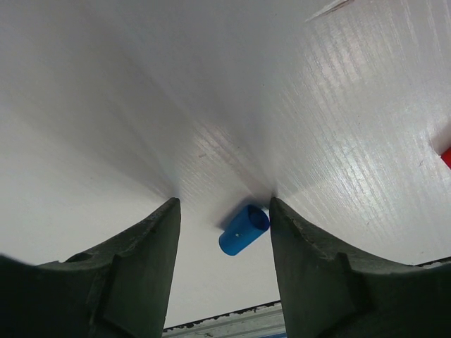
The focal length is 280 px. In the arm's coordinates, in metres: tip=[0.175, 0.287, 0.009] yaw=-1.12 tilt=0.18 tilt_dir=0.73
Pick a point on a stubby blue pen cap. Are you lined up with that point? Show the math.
Stubby blue pen cap: at (249, 224)
Spot straight below the gripper: (224, 198)
Offset right in the picture ≈ 0.014 m
Offset up in the picture ≈ -0.009 m
Picture right, in the arm's axes = (cos(yaw), sin(yaw)) = (cos(-1.12), sin(-1.12)) = (0.436, -0.900)
Picture up, in the arm's axes = (-sin(yaw), cos(yaw)) = (0.900, 0.436)
Move = offset right × picture right + offset up × picture up = 0.014 × (0.436, -0.900) + (-0.009) × (0.900, 0.436) = (-0.002, -0.017) m
Goal = tip + move = (0.175, 0.287) + (-0.002, -0.017) = (0.173, 0.270) m
Length of the move = √((-0.002)² + (-0.017)²) = 0.017 m
Lined up (within 0.02 m)? 0.017 < 0.02, so yes
